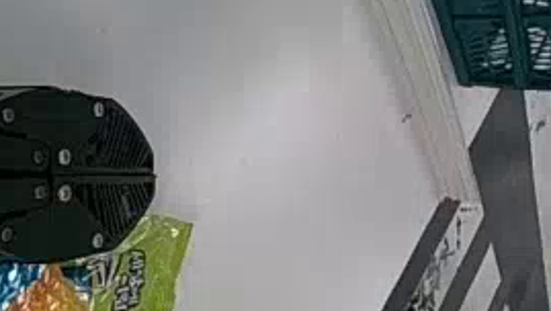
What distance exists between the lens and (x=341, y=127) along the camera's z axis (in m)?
0.35

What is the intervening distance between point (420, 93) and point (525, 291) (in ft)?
14.47

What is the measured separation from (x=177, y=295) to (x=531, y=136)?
11.812 ft

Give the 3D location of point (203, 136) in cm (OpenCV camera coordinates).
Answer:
(-4.1, -1.1, 26.1)

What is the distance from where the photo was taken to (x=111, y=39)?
0.705 ft

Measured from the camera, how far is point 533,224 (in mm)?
3752

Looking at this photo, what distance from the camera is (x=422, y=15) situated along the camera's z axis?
0.34m

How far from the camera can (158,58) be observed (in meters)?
0.23

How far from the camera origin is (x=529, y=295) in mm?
4141

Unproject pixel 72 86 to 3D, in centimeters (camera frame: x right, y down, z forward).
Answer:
(-9.2, -3.1, 20.6)

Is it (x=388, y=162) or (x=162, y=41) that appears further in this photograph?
(x=388, y=162)

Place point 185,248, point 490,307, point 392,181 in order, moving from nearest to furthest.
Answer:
point 185,248
point 392,181
point 490,307

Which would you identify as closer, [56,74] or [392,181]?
[56,74]

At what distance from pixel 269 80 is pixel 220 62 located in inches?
1.60

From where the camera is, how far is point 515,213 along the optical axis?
329.6 cm

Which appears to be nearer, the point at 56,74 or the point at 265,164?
the point at 56,74

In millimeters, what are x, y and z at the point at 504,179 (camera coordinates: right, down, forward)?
(1581, 163, 2994)

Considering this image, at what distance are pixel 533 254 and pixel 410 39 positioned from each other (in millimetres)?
4353

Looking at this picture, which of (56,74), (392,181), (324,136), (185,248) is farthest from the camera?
(392,181)

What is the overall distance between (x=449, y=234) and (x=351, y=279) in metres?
2.28

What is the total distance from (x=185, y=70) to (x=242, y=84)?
4.2 centimetres

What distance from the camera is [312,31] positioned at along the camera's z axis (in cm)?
31.1

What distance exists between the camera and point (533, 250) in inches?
154.36
